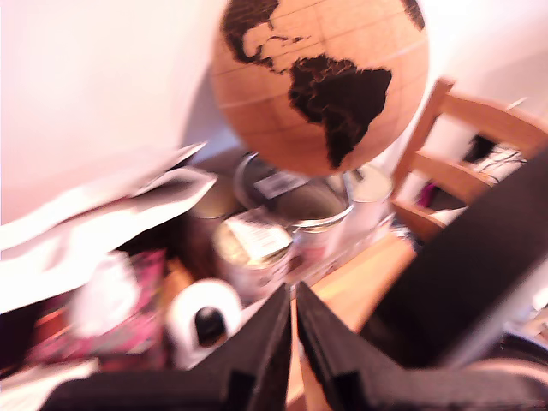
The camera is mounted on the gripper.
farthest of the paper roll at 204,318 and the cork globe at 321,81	The paper roll.
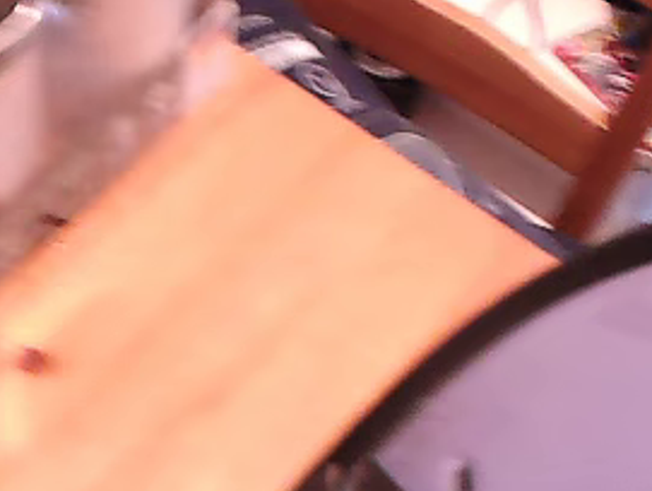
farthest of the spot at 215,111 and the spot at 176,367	The spot at 215,111.
